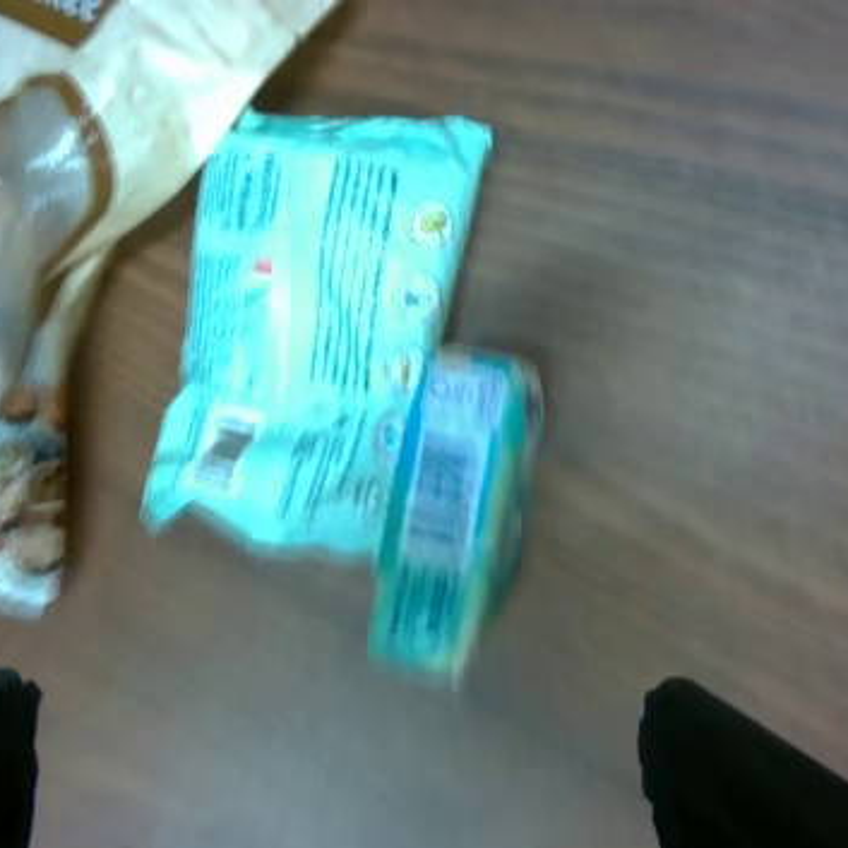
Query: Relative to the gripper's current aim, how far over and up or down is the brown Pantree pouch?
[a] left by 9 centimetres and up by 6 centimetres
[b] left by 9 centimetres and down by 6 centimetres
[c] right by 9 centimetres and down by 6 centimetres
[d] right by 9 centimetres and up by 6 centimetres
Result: a
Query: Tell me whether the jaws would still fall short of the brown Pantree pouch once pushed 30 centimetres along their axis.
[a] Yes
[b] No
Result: b
